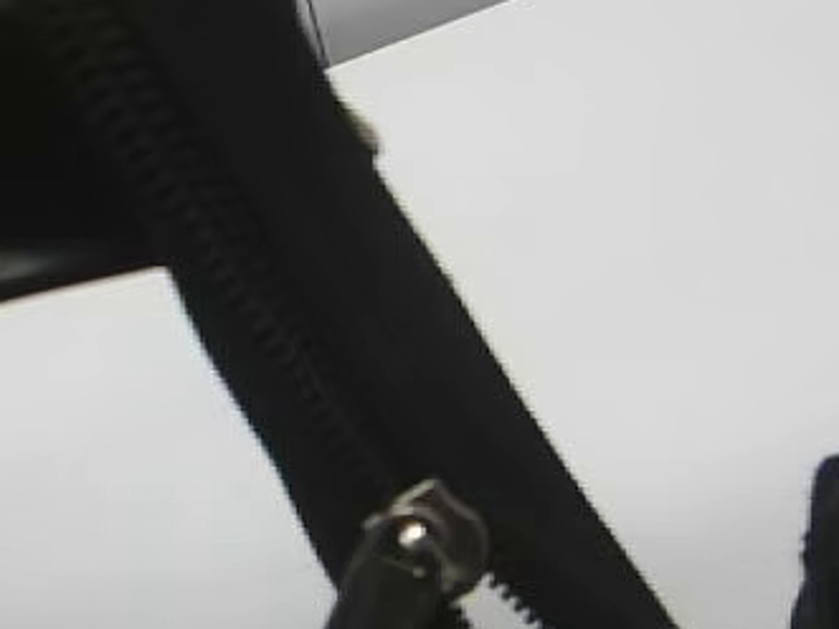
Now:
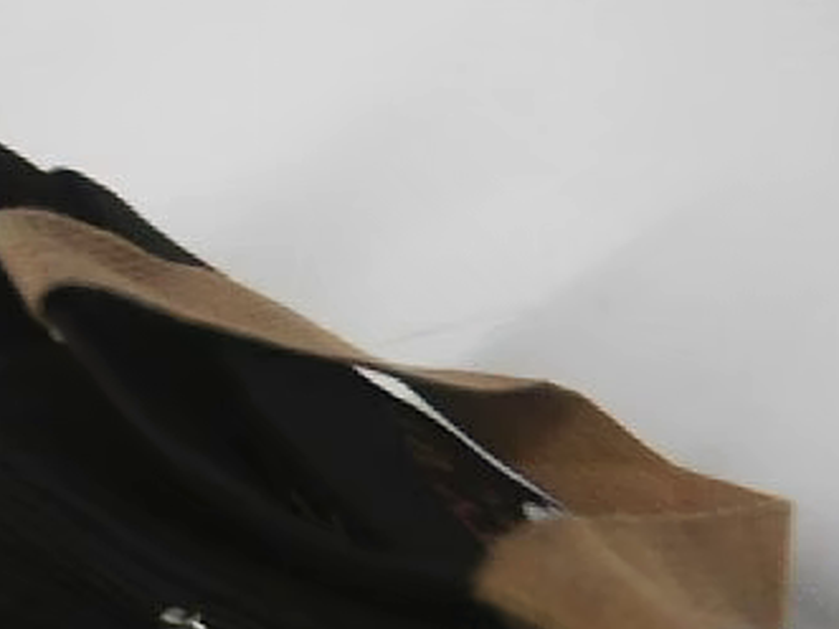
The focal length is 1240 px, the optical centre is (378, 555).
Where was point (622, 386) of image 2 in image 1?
out of view
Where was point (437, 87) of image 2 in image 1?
out of view
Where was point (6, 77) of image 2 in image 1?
[439, 214]
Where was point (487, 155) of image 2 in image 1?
out of view
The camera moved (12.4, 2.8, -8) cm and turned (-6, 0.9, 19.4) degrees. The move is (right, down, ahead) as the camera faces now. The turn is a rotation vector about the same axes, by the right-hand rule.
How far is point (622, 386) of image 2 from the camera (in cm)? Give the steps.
Match in image 1: out of view, so can't triangulate
Depth by eye: about 35.8 cm
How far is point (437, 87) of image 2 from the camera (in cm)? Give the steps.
Match in image 1: out of view, so can't triangulate
Depth by eye: about 43.4 cm
